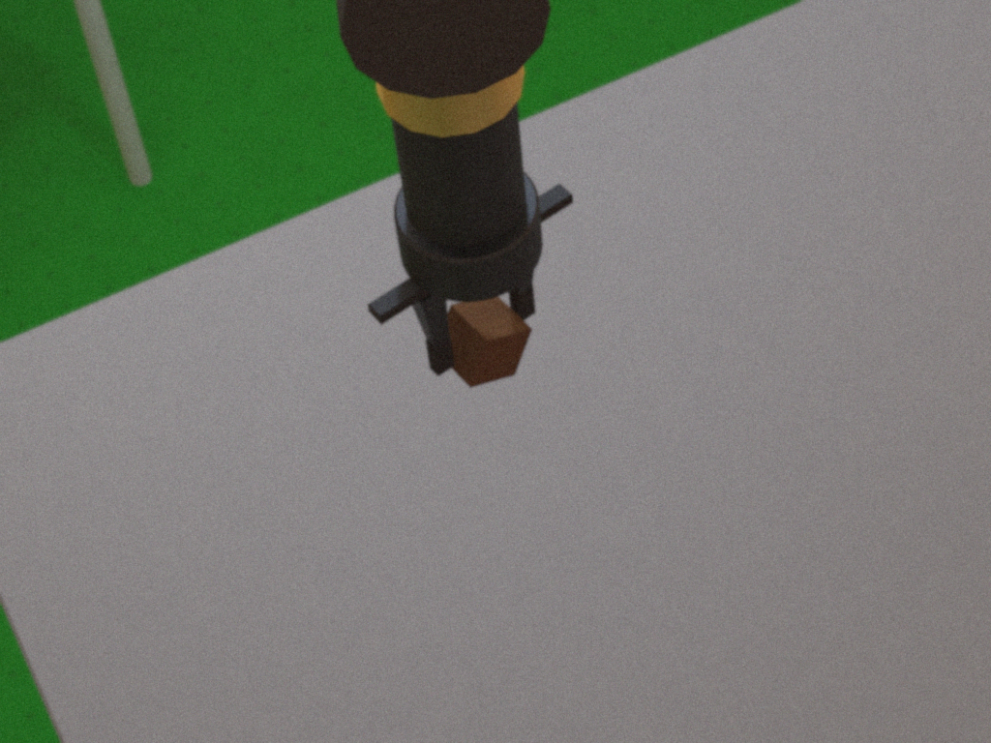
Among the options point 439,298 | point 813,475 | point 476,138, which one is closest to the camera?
point 476,138

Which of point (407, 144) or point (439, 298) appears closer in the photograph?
point (407, 144)

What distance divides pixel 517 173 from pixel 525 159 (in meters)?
0.514

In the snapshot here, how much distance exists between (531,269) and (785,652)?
343 mm

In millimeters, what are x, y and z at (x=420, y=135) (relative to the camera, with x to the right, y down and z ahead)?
(-29, -91, 816)

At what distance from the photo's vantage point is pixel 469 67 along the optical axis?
763 mm

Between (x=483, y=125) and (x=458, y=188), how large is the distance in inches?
1.46

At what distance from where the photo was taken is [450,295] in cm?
88.3

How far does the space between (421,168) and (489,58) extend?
0.275 ft

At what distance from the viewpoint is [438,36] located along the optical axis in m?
0.749

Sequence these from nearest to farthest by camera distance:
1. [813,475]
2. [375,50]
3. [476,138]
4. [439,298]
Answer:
1. [375,50]
2. [476,138]
3. [439,298]
4. [813,475]

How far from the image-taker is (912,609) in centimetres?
114.5

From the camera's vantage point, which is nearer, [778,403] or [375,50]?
[375,50]

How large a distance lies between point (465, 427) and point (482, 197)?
0.409 m

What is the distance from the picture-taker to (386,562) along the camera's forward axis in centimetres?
118.7

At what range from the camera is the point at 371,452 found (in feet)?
4.046

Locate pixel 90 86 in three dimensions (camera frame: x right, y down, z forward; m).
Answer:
(-0.524, -0.369, 2.739)

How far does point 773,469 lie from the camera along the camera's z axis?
1206mm

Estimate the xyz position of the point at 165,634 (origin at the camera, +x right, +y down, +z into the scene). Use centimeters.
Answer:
(-18.3, 14.5, 117.0)

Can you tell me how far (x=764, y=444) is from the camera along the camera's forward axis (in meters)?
1.217

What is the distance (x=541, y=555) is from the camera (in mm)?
1183

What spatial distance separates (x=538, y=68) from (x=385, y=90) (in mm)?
1919

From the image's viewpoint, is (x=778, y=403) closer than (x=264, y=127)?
Yes
